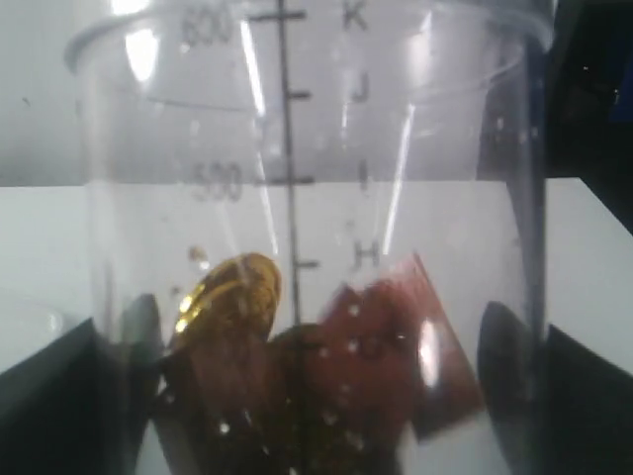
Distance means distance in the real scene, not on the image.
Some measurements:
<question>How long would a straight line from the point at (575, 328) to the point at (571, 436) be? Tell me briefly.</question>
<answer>approx 17.6 in</answer>
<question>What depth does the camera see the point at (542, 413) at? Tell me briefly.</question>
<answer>3.6 in, roughly.</answer>
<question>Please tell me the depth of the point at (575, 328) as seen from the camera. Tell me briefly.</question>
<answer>Roughly 18.5 in from the viewpoint.</answer>
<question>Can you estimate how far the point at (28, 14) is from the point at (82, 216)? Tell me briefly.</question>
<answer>Somewhere around 9.9 in.</answer>
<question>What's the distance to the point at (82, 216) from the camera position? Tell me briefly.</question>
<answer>25.5 in from the camera.</answer>
